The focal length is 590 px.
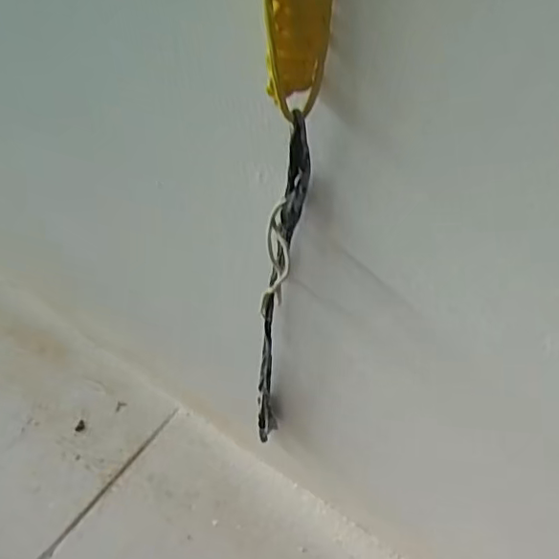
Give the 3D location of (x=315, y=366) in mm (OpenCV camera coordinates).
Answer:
(25, 61, 414)

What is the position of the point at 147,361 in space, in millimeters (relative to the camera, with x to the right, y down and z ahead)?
(-148, 92, 660)

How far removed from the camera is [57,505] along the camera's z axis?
0.560m

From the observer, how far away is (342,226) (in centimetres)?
29.5

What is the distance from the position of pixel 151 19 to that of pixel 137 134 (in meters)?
0.161

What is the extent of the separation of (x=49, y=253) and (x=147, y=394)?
0.763ft

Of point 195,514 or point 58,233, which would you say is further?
point 58,233

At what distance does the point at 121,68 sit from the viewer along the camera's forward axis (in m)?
0.808

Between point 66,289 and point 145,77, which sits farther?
point 145,77

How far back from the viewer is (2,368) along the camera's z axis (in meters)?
0.655

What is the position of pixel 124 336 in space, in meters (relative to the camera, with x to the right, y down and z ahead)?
(-0.179, 0.066, 0.678)

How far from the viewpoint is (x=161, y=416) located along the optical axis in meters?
0.621

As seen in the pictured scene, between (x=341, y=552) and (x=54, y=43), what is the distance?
0.674 metres

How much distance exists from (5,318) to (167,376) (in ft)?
0.760

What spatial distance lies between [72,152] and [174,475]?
44.0 cm

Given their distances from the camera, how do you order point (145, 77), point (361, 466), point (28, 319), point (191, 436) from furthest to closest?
point (145, 77)
point (28, 319)
point (191, 436)
point (361, 466)

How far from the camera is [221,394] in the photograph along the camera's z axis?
0.628 metres

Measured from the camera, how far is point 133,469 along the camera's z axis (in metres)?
0.588

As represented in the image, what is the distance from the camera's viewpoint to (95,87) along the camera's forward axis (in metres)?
0.783

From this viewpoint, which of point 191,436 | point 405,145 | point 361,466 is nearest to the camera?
point 405,145

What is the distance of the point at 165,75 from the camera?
846mm

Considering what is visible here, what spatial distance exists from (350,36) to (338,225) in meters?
0.098

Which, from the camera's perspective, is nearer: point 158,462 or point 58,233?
point 158,462
